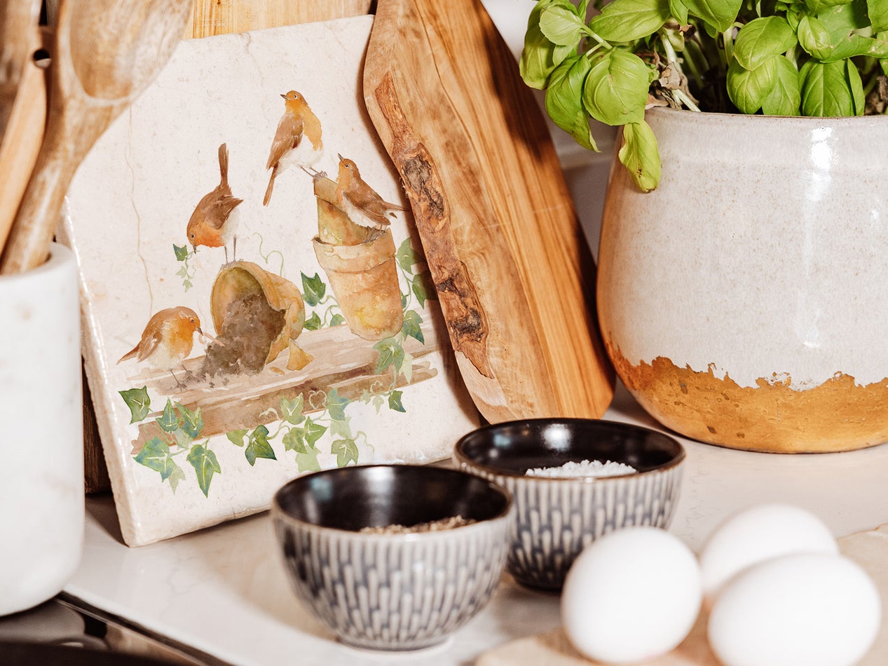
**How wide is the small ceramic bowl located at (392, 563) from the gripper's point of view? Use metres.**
0.077 metres

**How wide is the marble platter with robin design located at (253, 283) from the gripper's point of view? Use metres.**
0.206 metres

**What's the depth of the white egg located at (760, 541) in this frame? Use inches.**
25.2 inches

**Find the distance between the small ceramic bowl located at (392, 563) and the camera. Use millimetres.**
612 millimetres

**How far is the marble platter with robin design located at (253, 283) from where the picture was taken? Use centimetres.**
79.0 centimetres

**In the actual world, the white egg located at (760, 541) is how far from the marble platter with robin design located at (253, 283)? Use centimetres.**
25.3 centimetres

